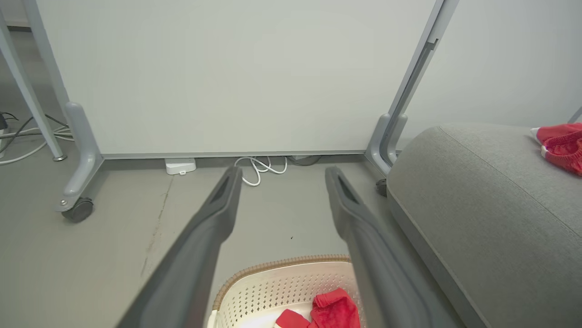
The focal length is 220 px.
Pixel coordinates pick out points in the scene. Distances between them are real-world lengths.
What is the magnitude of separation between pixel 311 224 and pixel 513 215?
0.444 meters

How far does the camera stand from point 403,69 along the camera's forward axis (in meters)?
0.708

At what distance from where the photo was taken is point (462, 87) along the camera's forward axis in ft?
2.643

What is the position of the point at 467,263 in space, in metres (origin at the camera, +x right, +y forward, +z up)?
(0.342, 0.415, -0.206)

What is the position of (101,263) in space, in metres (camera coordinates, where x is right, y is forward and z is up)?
(-0.423, 0.474, -0.236)

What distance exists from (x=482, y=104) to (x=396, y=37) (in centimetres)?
54.8

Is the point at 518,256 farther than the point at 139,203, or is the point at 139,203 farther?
the point at 139,203

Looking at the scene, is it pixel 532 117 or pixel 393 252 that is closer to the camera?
pixel 393 252

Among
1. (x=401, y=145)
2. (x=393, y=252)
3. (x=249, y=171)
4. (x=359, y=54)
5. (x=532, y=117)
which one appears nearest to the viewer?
(x=393, y=252)

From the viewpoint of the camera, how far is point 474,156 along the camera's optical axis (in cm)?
44.4

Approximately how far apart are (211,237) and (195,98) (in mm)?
620

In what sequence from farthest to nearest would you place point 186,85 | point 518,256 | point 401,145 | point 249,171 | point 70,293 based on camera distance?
1. point 401,145
2. point 249,171
3. point 186,85
4. point 70,293
5. point 518,256

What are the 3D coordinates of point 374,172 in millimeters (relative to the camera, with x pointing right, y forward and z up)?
(347, 911, -61)

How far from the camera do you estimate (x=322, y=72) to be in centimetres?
65.2

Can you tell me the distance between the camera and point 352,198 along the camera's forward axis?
0.085 meters

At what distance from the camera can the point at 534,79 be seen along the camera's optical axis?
0.858 meters

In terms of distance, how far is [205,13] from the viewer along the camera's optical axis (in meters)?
0.501

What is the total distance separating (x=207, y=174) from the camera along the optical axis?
75.3cm

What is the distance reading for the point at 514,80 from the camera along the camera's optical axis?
0.837m

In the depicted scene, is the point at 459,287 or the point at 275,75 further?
the point at 275,75

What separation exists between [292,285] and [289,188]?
1.192 ft

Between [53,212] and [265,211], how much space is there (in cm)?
56.2

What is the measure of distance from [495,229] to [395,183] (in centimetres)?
26.4
